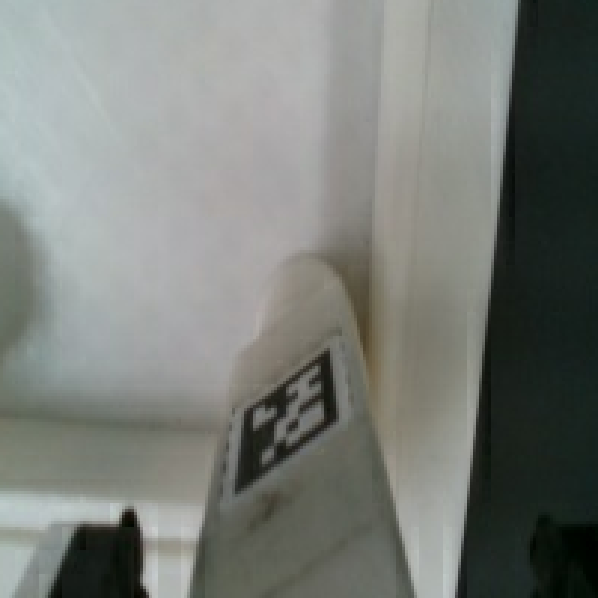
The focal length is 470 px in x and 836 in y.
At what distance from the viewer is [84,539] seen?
78 millimetres

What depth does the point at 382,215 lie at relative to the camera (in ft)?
0.424

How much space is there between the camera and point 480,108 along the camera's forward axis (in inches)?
4.54

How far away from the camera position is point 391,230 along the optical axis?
0.397 ft

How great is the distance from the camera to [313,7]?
0.135 m

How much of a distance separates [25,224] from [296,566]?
0.116m

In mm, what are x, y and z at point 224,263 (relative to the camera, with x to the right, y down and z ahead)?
(-23, -6, 146)

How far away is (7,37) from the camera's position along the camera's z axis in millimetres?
133

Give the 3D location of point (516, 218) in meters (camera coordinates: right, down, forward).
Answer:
(0.068, -0.014, 0.148)

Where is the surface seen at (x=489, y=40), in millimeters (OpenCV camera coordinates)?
(46, -35, 113)

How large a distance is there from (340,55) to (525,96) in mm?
56

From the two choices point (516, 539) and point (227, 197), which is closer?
point (227, 197)

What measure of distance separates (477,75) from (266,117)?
5.9 centimetres

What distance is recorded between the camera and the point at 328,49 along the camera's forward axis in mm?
137

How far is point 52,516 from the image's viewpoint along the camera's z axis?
0.130 meters

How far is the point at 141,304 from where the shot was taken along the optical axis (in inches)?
5.79

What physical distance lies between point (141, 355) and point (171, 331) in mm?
10

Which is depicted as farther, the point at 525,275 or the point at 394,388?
the point at 525,275

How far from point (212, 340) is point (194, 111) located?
0.040 metres

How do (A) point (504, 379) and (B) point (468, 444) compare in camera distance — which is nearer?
(B) point (468, 444)
